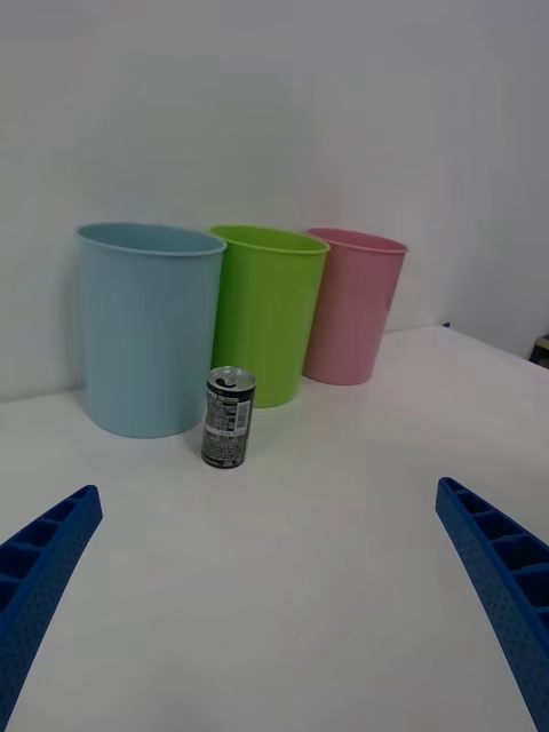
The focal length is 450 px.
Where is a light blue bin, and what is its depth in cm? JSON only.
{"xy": [148, 313], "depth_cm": 46.1}
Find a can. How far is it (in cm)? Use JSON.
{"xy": [229, 395], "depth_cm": 45.9}
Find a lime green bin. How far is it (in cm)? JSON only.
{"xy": [268, 293], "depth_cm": 55.5}
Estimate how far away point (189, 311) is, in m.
0.48
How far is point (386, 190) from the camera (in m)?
0.80
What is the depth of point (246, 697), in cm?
28.3
